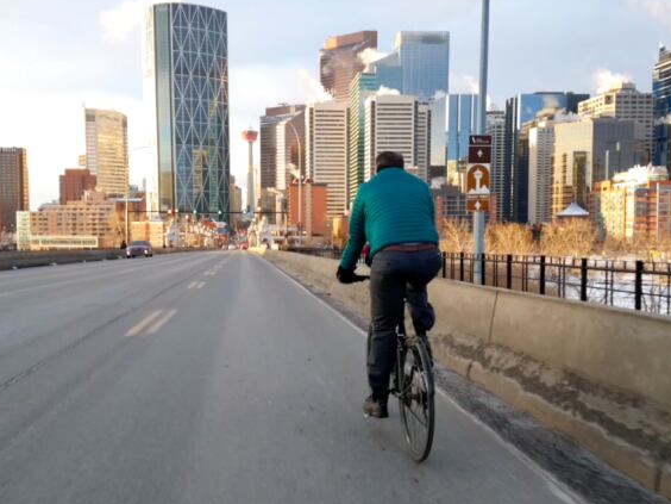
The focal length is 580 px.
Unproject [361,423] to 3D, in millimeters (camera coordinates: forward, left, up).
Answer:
(4503, -197, -1327)

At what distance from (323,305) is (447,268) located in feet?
38.6

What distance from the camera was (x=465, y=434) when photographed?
168 inches

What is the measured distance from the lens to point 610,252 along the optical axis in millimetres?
68366

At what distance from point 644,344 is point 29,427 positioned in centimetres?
422

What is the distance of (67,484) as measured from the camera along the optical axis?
3.20 metres

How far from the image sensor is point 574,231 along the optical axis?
61.0m

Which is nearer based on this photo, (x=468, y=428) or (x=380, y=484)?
(x=380, y=484)

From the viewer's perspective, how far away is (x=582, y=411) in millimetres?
4065

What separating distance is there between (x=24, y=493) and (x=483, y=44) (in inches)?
550

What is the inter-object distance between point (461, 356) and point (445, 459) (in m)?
2.75

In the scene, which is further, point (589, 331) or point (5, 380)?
point (5, 380)

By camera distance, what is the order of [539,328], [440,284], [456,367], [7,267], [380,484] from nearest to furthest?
[380,484], [539,328], [456,367], [440,284], [7,267]

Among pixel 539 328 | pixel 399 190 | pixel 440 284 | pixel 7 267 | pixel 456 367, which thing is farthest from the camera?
pixel 7 267

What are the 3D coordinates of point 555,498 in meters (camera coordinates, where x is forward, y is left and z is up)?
(3.20, -1.19, -1.34)

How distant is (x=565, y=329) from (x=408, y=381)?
4.67 ft

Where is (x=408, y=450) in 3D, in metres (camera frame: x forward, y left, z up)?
(3.88, -0.49, -1.32)

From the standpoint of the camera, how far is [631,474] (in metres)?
3.45

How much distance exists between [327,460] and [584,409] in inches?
71.4

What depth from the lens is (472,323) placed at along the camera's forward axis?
254 inches

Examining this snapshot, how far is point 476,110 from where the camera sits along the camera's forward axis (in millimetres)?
15075

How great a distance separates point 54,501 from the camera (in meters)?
2.99
